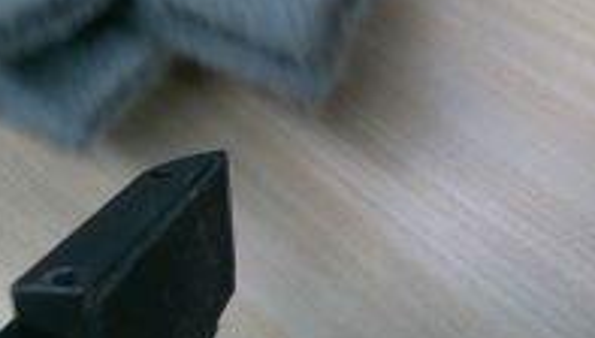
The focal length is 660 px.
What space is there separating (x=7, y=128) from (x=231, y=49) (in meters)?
0.07

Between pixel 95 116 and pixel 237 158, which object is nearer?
pixel 95 116

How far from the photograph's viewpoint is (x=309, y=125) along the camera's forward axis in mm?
153

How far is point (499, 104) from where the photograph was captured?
14.6 cm

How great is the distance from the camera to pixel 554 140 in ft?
0.46

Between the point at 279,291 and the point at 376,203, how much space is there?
0.087 ft

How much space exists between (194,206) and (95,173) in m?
0.08

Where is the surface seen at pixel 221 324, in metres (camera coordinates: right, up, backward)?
(-0.014, -0.030, -0.134)

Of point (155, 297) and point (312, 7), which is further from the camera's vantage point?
point (312, 7)

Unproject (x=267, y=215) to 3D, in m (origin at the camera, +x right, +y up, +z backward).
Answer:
(-0.006, -0.010, -0.144)

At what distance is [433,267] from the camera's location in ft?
0.43

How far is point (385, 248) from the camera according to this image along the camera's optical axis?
0.14 m

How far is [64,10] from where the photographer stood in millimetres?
126

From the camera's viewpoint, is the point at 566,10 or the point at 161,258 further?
the point at 566,10

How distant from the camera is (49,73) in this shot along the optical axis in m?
0.13

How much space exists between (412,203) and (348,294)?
23 mm

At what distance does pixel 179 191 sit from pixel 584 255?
85 millimetres

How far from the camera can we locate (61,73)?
13.2 cm

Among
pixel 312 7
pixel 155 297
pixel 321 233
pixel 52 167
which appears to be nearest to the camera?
pixel 155 297

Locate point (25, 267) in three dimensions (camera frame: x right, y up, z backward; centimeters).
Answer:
(-5.4, -2.0, -14.8)

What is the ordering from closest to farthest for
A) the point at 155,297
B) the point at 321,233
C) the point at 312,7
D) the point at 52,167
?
the point at 155,297
the point at 312,7
the point at 321,233
the point at 52,167

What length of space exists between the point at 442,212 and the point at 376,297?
0.074ft

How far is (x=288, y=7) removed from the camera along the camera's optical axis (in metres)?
0.12
